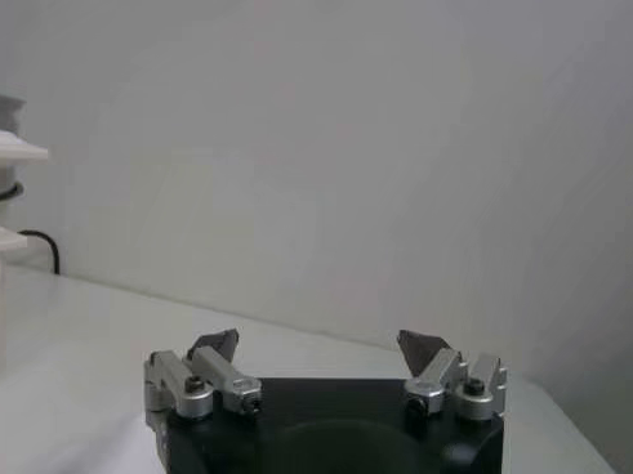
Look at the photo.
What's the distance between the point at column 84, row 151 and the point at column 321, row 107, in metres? around 0.313m
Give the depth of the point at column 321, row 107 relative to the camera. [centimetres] around 49.3cm
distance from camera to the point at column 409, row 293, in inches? around 20.6in
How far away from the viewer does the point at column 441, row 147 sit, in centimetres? around 48.5cm
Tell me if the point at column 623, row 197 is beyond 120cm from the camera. no
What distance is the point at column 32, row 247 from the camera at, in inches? around 22.3in
